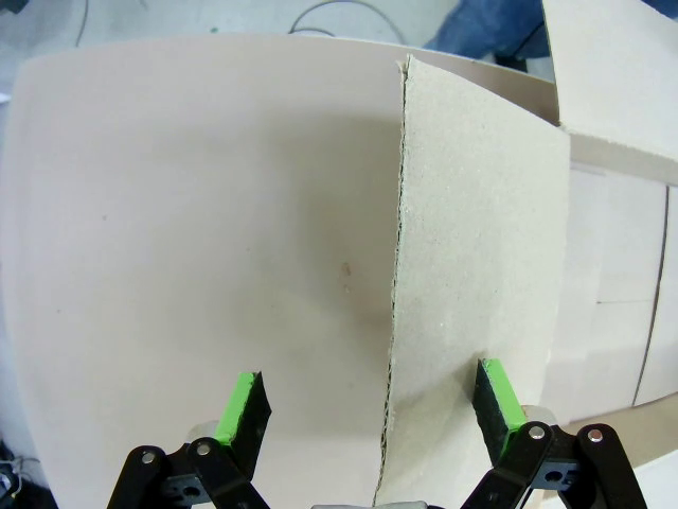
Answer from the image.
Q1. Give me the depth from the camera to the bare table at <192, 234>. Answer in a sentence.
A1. The bare table at <192, 234> is at a depth of 10.6 in.

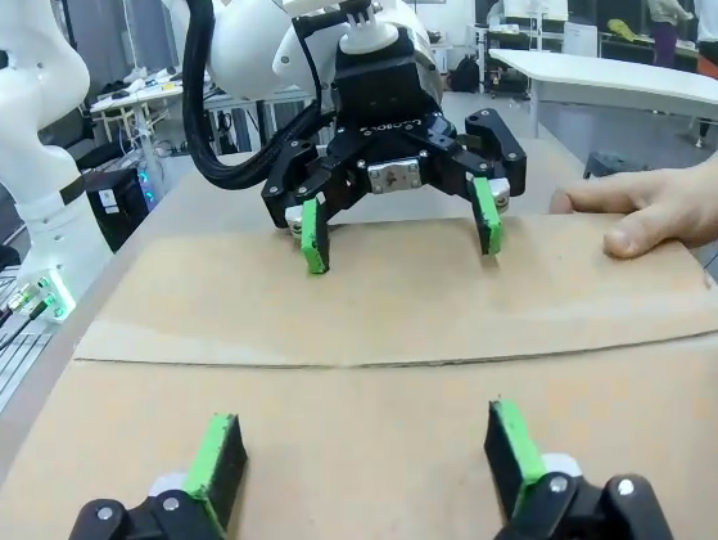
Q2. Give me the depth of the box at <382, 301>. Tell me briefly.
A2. The box at <382, 301> is at a depth of 8.7 in.

